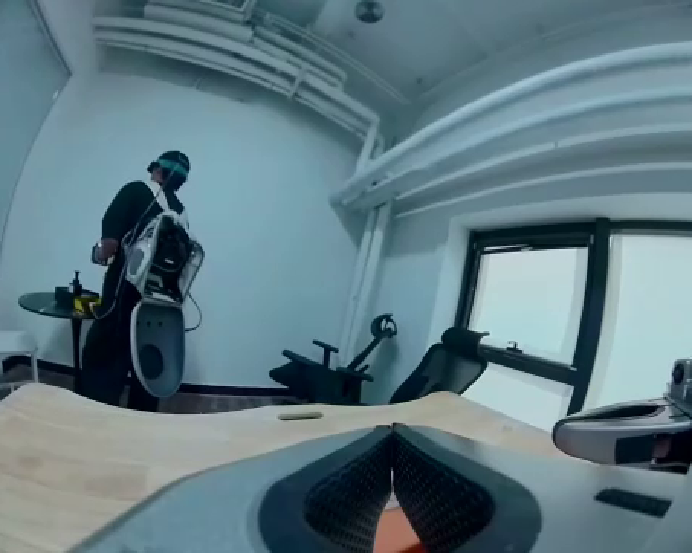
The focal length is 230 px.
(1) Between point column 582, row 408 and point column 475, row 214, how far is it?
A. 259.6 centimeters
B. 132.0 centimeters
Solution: B.
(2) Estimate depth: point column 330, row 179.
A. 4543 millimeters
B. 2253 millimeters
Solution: B.
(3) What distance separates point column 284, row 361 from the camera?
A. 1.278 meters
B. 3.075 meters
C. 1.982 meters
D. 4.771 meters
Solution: C.
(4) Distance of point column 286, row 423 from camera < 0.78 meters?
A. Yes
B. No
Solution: A.
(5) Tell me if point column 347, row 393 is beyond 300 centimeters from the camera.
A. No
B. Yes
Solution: A.
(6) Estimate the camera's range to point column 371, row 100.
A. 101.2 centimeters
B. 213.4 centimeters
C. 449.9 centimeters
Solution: B.
